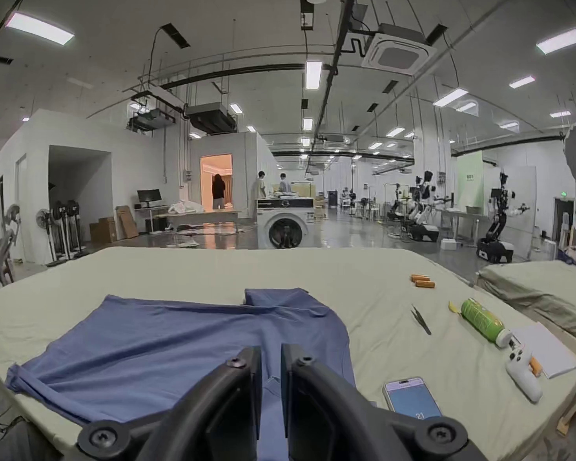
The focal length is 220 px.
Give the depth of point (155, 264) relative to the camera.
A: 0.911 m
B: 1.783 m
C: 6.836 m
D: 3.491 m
A

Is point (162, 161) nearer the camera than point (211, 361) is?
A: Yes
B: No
B

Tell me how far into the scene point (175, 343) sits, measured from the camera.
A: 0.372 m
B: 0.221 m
A

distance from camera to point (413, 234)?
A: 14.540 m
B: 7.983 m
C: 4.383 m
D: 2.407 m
C

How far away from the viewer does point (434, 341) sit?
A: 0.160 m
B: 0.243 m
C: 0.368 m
C

